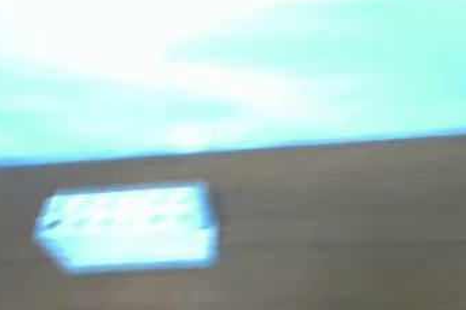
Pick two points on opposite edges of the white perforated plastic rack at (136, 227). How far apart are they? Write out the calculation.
Physical span ≈ 10.3 cm
Edges: (123, 186), (127, 269)
Span in the image = √((127 - 123)² + (269 - 186)²) = 83 px
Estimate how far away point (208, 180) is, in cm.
62.8
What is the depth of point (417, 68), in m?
0.543
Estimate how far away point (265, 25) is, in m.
0.496
